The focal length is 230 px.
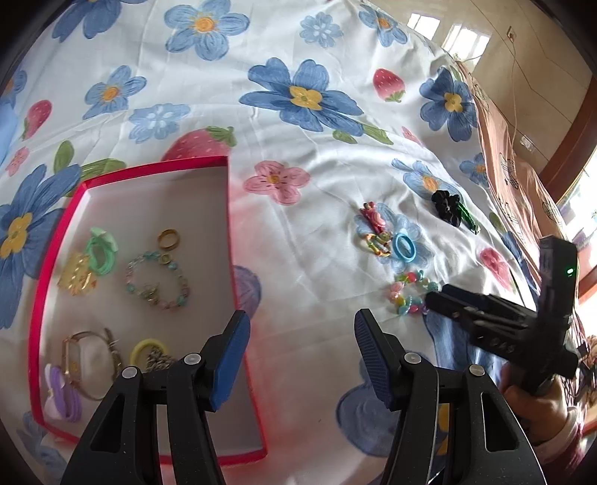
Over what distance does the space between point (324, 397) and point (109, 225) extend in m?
0.27

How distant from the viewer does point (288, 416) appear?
0.13 metres

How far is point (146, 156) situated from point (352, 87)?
518 mm

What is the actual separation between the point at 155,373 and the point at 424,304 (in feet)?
0.75

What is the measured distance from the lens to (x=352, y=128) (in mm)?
425

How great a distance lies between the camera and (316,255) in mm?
223

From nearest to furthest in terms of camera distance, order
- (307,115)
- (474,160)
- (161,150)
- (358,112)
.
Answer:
(161,150) → (307,115) → (358,112) → (474,160)

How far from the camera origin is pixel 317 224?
248 millimetres

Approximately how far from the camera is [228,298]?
0.571 ft

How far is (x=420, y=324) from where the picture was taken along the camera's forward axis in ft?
0.64

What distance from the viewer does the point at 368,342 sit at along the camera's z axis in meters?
0.09

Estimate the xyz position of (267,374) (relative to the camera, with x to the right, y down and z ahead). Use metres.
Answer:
(-0.025, 0.084, 0.146)

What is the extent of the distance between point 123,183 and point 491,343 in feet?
1.34

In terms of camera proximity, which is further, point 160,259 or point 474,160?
point 474,160

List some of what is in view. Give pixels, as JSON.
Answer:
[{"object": "watch", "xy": [80, 358]}, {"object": "red box", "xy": [56, 284]}]

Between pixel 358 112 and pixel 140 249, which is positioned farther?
pixel 358 112

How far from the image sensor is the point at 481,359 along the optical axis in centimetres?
18.5

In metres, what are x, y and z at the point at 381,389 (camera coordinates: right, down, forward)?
(0.028, 0.048, 0.069)
